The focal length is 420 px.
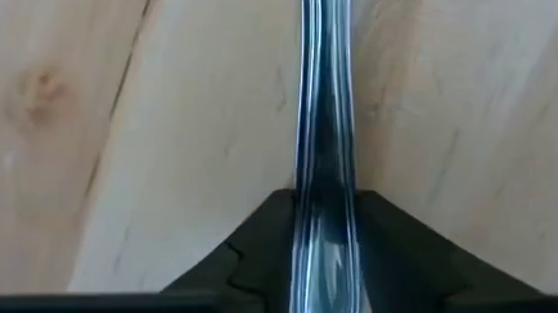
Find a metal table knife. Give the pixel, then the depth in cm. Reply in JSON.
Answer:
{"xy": [324, 132], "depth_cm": 9.1}

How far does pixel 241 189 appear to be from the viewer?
97 mm

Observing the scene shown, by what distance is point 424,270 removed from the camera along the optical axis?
0.217 feet

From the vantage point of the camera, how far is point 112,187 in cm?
9.8

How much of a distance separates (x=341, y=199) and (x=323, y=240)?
0.011 m

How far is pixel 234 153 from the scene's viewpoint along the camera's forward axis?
9.3 centimetres

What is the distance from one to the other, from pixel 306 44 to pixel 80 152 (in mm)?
57

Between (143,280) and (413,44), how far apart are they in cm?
8.5

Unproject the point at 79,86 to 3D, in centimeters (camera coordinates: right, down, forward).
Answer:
(-4.4, -1.6, 9.2)

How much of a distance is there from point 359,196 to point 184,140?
4.4 cm

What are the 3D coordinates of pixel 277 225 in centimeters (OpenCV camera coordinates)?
(0.0, 1.4, 8.4)

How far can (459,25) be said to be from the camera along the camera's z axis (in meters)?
0.088

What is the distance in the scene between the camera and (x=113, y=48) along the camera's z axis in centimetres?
8.9

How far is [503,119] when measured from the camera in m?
0.093

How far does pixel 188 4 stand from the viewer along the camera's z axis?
0.082m
